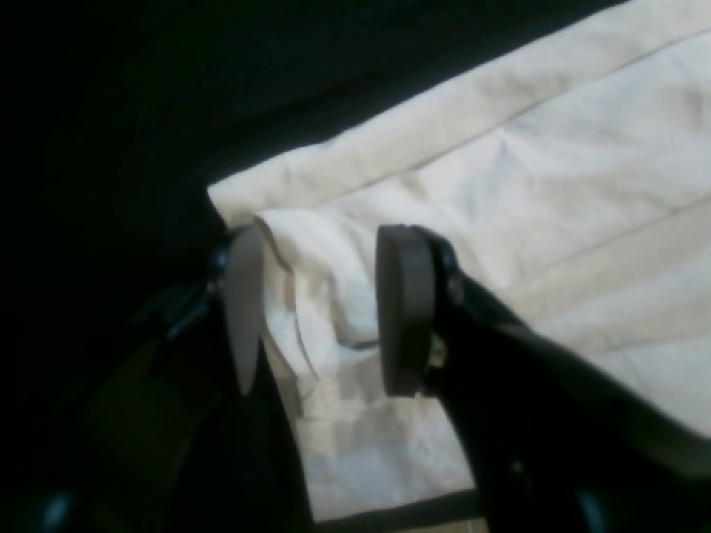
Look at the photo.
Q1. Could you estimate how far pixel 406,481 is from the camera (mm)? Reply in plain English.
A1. Along the camera's viewing axis, pixel 406,481 is 187 mm out.

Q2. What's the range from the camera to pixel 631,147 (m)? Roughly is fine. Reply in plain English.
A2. The depth of pixel 631,147 is 0.18 m.

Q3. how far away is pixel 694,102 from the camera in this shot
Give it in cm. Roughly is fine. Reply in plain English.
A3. Pixel 694,102 is at a depth of 17 cm.

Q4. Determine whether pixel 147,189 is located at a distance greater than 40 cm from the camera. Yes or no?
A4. No

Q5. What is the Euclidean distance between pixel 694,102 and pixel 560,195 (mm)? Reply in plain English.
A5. The direct distance between pixel 694,102 and pixel 560,195 works out to 64 mm.

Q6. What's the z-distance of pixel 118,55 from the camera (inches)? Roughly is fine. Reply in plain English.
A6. The camera is separated from pixel 118,55 by 8 in.

